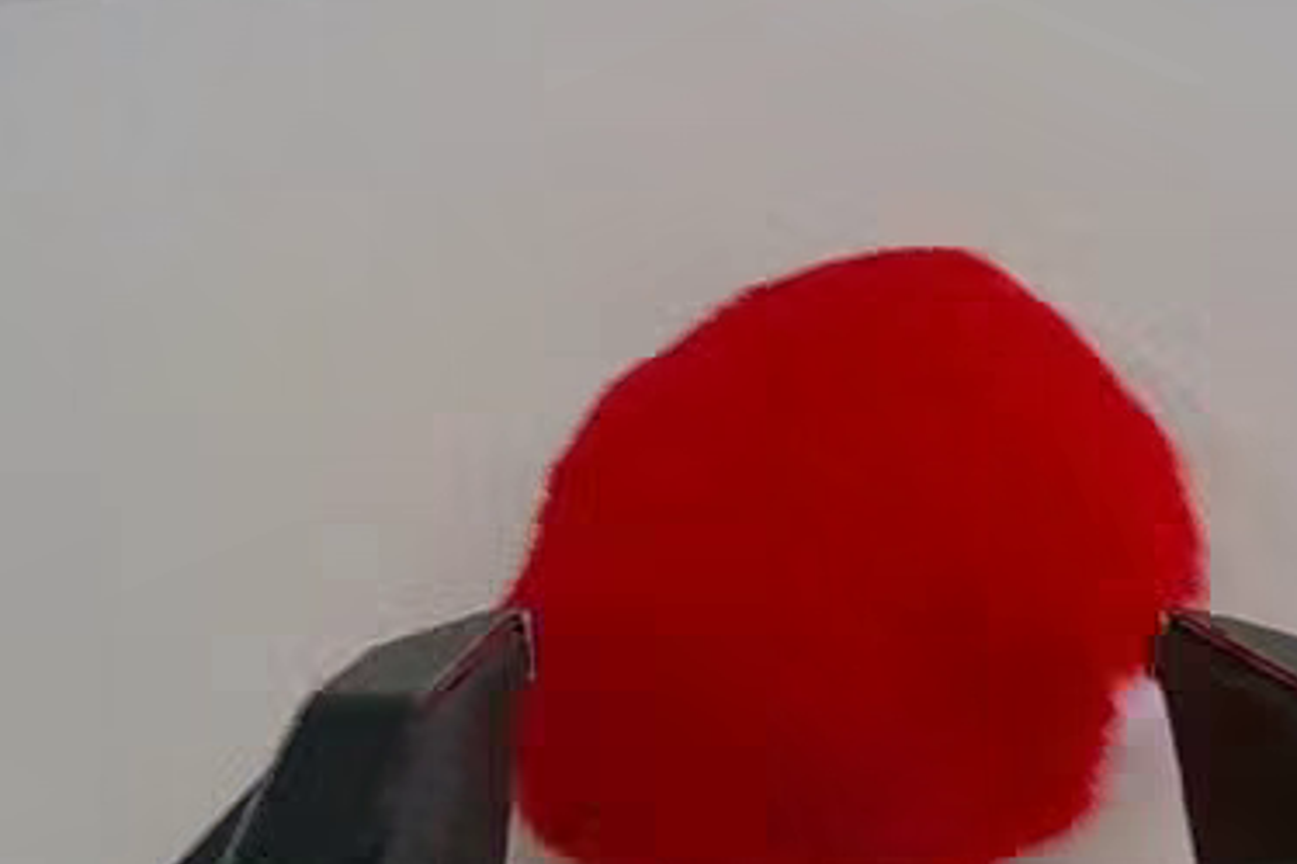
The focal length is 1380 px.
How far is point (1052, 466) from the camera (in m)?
0.11
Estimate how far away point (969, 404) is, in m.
0.11
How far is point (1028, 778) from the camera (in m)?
0.10
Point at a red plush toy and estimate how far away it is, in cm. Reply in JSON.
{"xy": [851, 581], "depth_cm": 10.5}
